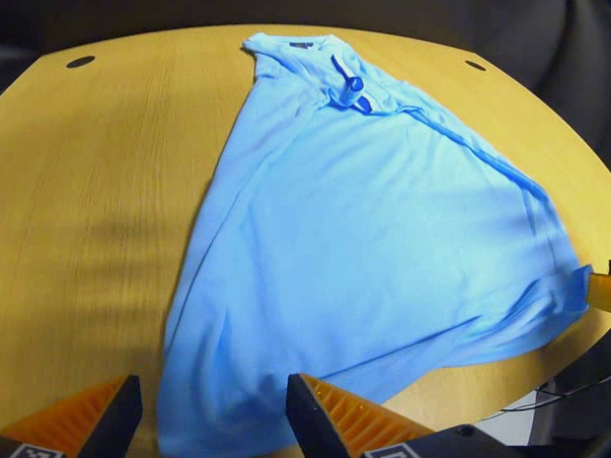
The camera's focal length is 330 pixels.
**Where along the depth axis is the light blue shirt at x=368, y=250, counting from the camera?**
8.8 inches

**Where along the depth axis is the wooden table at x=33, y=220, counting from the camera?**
7.5 inches

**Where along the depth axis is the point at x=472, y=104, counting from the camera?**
17.9 inches

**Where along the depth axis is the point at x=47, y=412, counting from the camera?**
2.8 inches

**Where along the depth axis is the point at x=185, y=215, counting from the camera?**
8.7 inches

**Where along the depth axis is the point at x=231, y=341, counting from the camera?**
6.5 inches

